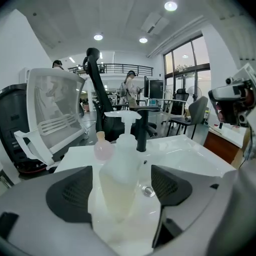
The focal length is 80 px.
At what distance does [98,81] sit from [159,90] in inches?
72.15

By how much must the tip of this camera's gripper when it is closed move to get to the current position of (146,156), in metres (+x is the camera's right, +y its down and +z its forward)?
(0.081, 0.064, 0.193)

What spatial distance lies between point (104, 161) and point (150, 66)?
7.32 metres

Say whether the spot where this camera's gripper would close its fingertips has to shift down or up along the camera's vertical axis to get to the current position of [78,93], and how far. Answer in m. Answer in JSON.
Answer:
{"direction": "up", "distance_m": 0.354}

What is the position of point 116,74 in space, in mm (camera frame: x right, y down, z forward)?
(-771, -4010, 4900)

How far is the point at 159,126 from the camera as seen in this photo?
2208 millimetres

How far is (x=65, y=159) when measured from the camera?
0.829ft

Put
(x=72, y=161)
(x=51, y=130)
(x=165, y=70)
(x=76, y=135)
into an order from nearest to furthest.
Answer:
(x=72, y=161)
(x=51, y=130)
(x=76, y=135)
(x=165, y=70)

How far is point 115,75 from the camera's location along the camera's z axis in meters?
4.92

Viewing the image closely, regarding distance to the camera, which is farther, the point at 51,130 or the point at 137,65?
the point at 137,65

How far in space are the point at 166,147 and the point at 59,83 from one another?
0.71 metres

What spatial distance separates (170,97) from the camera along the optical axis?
183.37 inches

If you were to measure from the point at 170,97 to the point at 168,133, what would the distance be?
4506mm

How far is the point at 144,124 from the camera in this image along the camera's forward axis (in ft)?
0.96

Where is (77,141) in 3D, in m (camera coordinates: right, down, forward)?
(-0.427, 0.112, 0.553)

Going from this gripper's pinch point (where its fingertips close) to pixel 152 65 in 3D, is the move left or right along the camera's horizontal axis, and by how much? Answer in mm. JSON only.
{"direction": "right", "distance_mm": 2067}

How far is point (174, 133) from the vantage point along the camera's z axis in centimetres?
176.2

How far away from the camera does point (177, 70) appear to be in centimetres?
364.7

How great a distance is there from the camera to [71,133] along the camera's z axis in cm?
51.6

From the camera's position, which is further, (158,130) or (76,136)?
(158,130)

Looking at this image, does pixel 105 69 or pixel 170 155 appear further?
pixel 105 69

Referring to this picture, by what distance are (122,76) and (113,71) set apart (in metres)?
0.79

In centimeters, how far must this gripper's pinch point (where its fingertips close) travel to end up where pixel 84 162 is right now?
23.9

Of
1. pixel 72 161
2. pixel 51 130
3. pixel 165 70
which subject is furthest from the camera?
pixel 165 70

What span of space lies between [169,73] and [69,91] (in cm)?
627.9

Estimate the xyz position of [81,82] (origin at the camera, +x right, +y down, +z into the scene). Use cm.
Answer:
(-36.8, -37.7, 49.5)

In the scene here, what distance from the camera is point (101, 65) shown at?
457.1 centimetres
